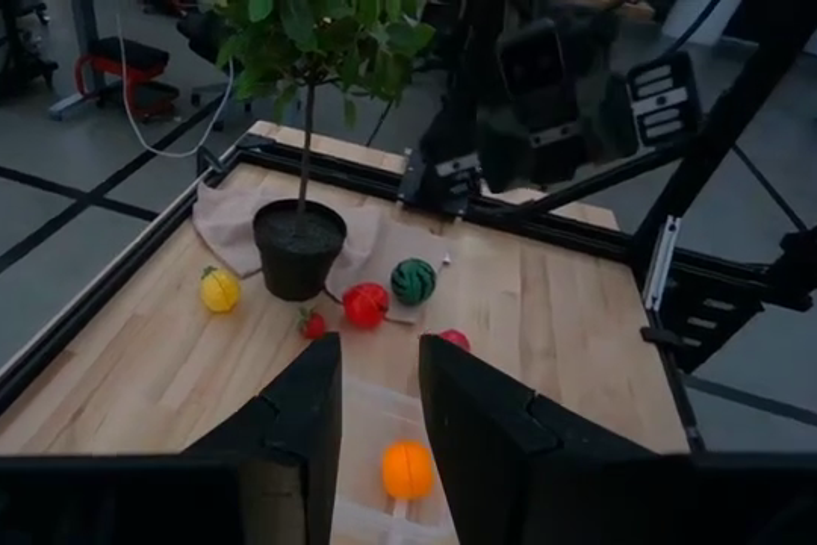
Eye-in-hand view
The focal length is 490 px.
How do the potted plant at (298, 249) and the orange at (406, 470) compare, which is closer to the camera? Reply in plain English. Comparing how far the potted plant at (298, 249) and the orange at (406, 470) are from the camera, the nearer is the orange.
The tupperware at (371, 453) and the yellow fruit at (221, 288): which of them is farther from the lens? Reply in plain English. Of the tupperware at (371, 453) and the yellow fruit at (221, 288), the camera is farther from the yellow fruit.
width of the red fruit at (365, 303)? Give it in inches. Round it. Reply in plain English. The width across the red fruit at (365, 303) works out to 2 in.
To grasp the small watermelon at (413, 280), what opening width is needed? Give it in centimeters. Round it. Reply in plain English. The span of the small watermelon at (413, 280) from edge to edge is 6 cm.
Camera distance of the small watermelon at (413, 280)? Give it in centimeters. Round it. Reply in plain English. The small watermelon at (413, 280) lies at roughly 65 cm from the camera.
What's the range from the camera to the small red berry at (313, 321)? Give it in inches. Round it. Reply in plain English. In this image, the depth of the small red berry at (313, 321) is roughly 24 in.
